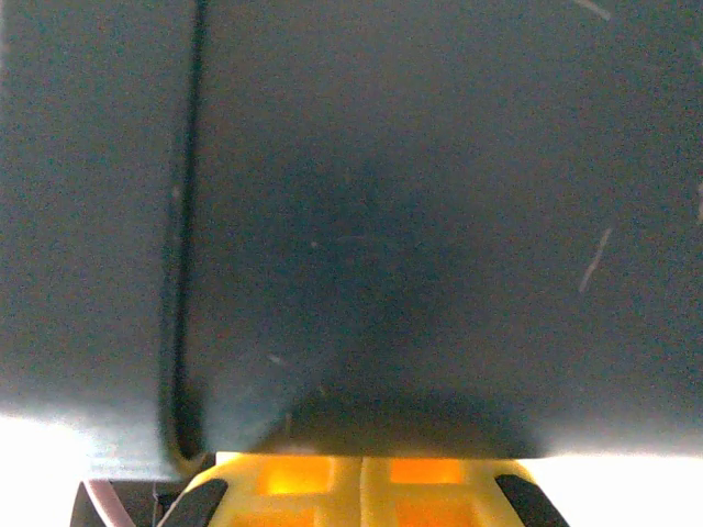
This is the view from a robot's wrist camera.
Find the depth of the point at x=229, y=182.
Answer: 50 millimetres
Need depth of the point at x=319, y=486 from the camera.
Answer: 64 millimetres
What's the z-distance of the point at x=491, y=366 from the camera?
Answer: 56 millimetres
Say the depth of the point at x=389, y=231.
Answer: 51 millimetres
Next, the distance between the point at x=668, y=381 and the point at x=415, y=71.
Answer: 53 millimetres
